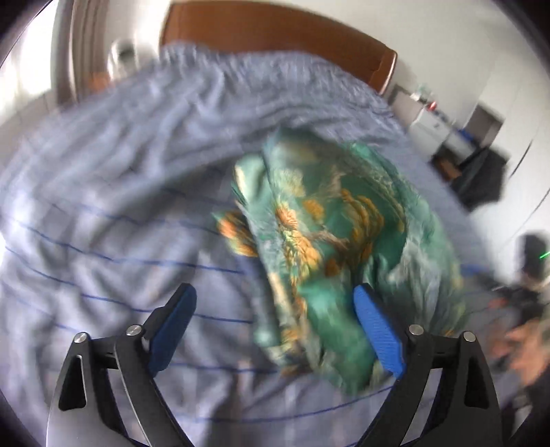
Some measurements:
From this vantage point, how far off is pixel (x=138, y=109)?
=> 39.7 centimetres
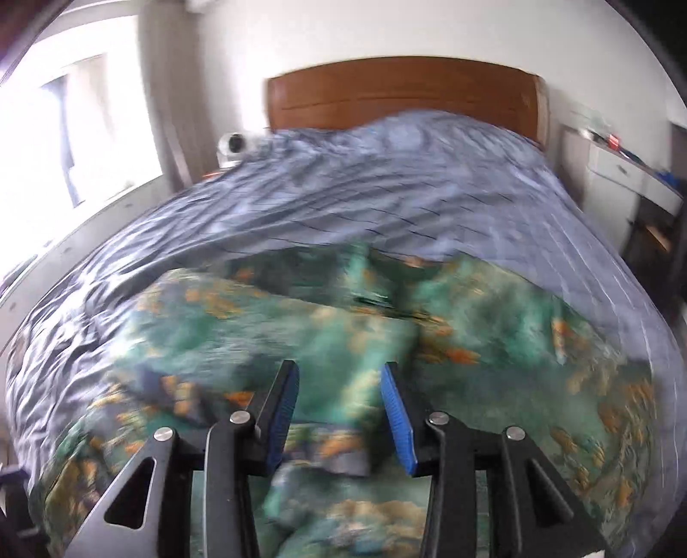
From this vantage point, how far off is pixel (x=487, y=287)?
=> 25.4 centimetres
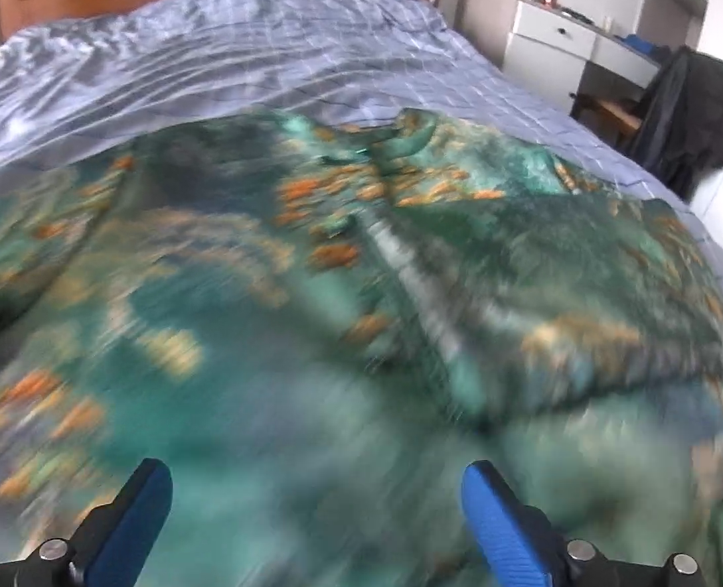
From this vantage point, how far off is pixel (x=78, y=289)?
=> 18.4 centimetres
